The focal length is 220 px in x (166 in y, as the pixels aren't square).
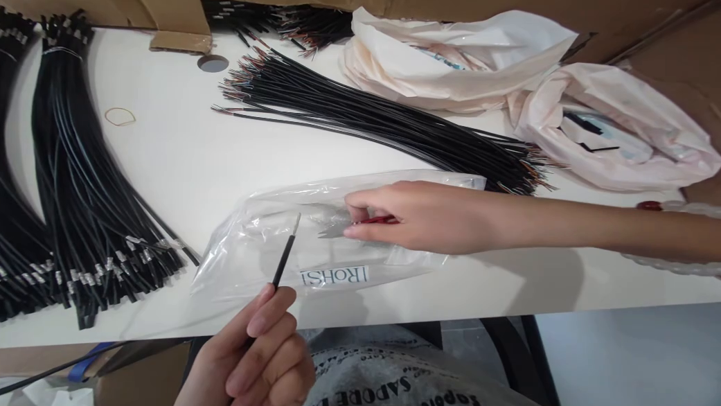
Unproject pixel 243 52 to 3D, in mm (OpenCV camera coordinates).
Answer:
(-196, -338, 329)

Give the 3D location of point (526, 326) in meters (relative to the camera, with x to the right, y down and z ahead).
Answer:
(0.791, 0.792, 1.252)

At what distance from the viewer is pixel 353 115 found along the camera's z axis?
1.082 feet

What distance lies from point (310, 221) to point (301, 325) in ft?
0.540

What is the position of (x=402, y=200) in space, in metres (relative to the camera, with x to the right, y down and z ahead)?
(0.026, -0.002, 0.147)

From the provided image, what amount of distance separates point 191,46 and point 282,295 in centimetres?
50.3

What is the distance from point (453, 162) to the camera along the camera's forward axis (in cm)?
35.6

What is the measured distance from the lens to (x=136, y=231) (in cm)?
22.8

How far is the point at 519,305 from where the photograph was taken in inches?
13.49

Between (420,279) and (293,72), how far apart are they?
1.442 ft

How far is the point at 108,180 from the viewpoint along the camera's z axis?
23.6 cm

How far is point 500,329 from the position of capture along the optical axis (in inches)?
18.41

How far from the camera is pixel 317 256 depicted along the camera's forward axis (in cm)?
28.6

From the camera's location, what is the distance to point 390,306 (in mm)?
294

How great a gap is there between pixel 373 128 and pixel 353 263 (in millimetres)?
263

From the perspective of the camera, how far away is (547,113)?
0.380m
